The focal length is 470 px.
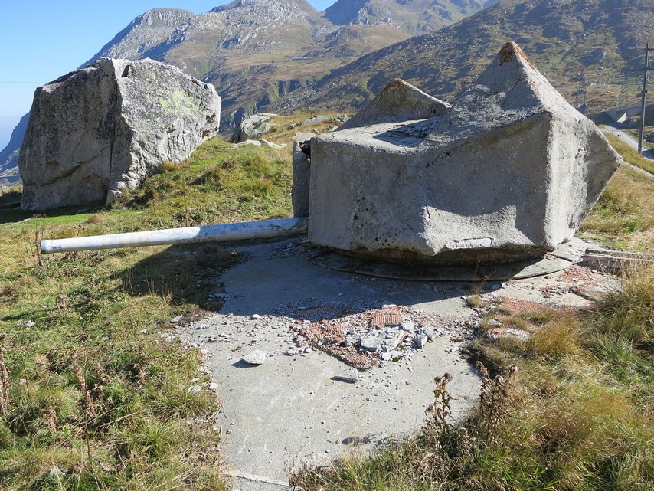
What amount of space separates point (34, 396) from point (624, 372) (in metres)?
4.83

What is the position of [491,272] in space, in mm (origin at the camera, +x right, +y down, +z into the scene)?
(2105, 343, 6087)

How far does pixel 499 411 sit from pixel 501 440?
0.18m

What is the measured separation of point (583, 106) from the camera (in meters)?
72.1

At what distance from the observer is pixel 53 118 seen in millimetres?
13396

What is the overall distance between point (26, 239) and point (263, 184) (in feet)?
17.0

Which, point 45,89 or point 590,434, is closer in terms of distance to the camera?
point 590,434

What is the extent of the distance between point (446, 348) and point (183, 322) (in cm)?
293

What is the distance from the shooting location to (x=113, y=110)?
490 inches

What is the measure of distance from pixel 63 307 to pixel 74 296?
1.35 ft

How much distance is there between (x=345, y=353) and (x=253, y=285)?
2.28 meters

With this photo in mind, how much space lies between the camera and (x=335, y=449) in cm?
340

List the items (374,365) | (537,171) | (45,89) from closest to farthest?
1. (374,365)
2. (537,171)
3. (45,89)

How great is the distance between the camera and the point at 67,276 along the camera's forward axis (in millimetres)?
7225

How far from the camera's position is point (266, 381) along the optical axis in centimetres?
425

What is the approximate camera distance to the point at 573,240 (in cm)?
785

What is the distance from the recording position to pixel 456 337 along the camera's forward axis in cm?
482

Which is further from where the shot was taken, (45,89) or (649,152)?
(649,152)

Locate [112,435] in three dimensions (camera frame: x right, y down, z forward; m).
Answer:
(-1.54, 1.37, 3.41)

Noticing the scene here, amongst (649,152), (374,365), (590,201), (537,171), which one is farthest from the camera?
(649,152)

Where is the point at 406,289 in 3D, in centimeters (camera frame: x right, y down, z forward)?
(98, 54, 587)

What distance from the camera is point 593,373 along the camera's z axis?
3.94 meters
